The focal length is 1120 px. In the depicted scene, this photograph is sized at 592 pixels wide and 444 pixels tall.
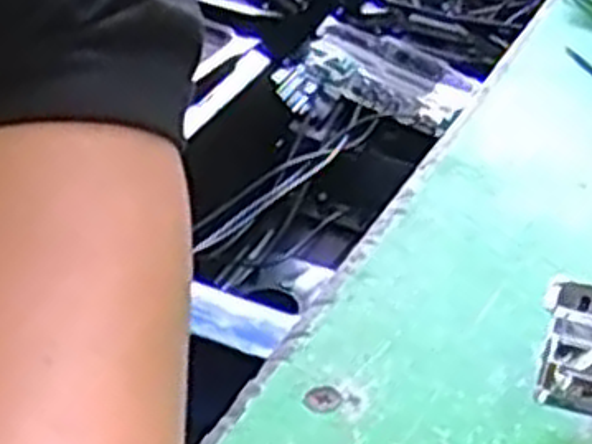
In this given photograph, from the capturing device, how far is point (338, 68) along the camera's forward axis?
61.1 cm

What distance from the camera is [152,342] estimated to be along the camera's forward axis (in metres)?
0.232

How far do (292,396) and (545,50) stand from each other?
0.209 metres

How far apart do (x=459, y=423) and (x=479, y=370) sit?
0.021 metres

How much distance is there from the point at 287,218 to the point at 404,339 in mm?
288

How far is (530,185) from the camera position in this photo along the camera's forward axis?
1.192ft

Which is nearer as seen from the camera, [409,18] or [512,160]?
[512,160]

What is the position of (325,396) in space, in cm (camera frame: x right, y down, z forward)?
(0.8, 4.5, 28.8)

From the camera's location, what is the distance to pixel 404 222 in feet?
1.143

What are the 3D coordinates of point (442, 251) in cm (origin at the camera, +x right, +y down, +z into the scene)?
(4.4, 0.9, 33.6)

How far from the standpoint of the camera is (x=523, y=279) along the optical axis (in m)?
0.322

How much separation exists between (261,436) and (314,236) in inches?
12.39

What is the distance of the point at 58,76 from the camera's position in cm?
25.3

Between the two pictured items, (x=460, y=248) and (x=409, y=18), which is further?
(x=409, y=18)

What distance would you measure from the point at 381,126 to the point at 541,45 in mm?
167

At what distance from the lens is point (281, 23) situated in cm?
66.7

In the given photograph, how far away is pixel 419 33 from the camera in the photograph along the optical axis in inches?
23.95

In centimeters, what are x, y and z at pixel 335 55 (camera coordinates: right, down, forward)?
(2.2, -8.9, 61.5)

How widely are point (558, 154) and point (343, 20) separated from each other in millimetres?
274

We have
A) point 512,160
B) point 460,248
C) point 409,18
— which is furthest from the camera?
point 409,18

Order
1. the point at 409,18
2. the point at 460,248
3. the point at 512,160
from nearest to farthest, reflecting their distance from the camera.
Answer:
1. the point at 460,248
2. the point at 512,160
3. the point at 409,18

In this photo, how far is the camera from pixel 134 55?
0.268 m
